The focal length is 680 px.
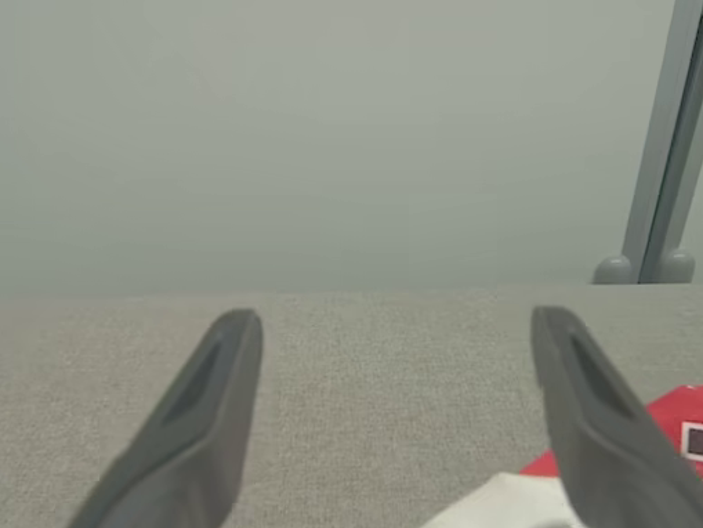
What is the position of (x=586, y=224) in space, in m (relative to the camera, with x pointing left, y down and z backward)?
(-0.248, -0.042, -0.699)

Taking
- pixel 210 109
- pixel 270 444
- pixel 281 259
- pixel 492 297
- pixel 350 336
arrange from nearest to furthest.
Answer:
1. pixel 270 444
2. pixel 350 336
3. pixel 492 297
4. pixel 210 109
5. pixel 281 259

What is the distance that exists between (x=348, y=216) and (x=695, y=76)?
0.368m

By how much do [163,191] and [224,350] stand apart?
0.595m

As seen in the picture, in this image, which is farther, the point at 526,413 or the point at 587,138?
the point at 587,138

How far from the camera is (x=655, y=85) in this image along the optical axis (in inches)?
24.84

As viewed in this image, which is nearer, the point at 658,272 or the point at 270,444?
the point at 270,444

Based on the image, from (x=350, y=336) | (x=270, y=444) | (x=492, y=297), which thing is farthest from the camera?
(x=492, y=297)

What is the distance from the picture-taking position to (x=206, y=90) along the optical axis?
619 mm

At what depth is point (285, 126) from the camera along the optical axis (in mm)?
637

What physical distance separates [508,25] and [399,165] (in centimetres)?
16.1

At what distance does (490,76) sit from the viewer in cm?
62.2

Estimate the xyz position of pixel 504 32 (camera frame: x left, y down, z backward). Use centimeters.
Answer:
(-13.8, -20.9, -60.3)

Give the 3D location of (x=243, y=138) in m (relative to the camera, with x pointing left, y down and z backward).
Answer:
(0.099, -0.116, -0.641)

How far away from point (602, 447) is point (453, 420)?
0.228 m

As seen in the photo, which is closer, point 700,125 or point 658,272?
point 700,125

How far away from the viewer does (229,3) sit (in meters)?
0.586

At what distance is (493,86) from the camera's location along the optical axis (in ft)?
2.054

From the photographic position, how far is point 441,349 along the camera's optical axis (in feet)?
1.172

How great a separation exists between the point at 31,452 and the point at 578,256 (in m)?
0.577

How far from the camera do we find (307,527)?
249 mm

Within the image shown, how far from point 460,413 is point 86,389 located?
17.9 centimetres

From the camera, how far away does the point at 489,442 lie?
283mm
